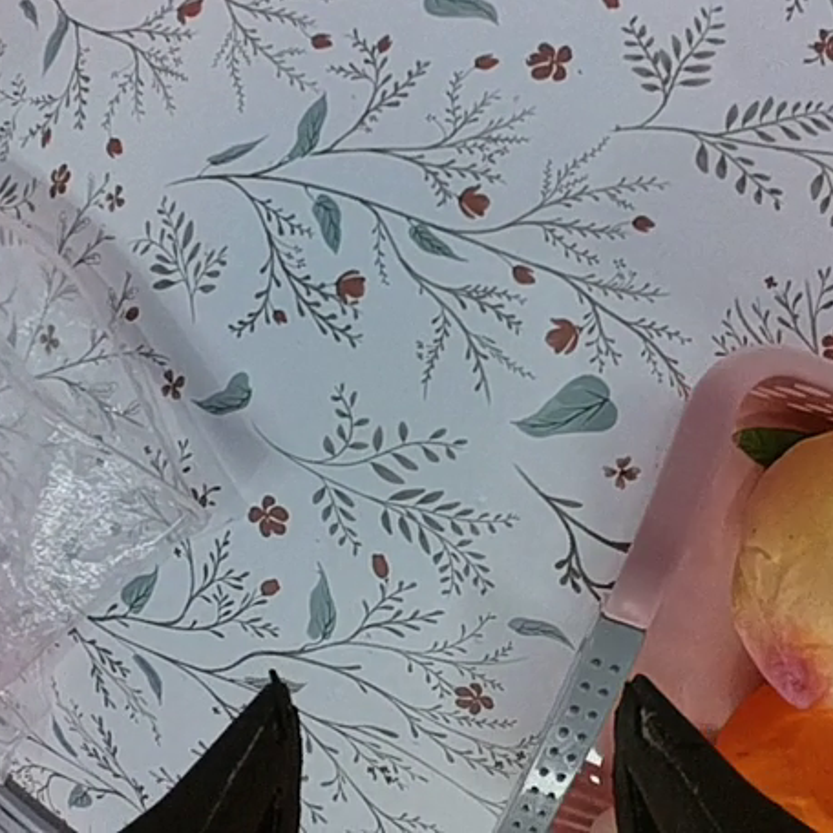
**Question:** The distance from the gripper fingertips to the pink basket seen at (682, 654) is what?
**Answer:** 5.4 inches

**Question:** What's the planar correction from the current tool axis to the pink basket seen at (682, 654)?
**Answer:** 3.2 inches to the right; 3.2 inches down

